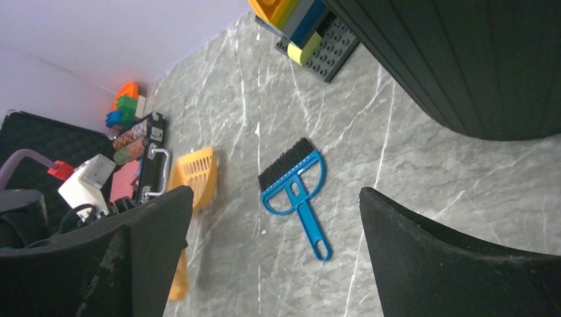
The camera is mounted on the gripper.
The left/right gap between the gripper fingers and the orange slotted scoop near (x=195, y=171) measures 0.150 meters left.
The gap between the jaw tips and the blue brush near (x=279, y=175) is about 0.254 meters.
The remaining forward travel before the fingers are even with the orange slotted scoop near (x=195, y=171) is 0.217 meters.
